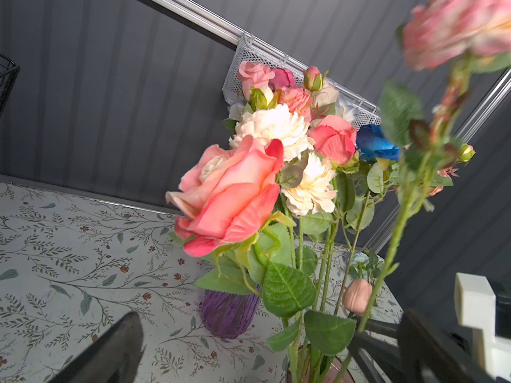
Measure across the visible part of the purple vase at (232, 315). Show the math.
Real size ~ 10.2 cm
Edge pixels: (200, 312), (253, 317)
Apparent size = sqrt((253 - 200)**2 + (317 - 312)**2) = 53 px
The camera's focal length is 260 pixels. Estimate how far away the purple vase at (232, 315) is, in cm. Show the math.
Depth = focal length * real size / apparent size = 260 * 10.2 / 53 = 50.0 cm
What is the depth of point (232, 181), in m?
0.14
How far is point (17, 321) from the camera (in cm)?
39.2
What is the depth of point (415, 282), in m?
0.90
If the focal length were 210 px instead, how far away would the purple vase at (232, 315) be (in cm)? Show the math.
Depth = focal length * real size / apparent size = 210 * 10.2 / 53 = 40.4 cm
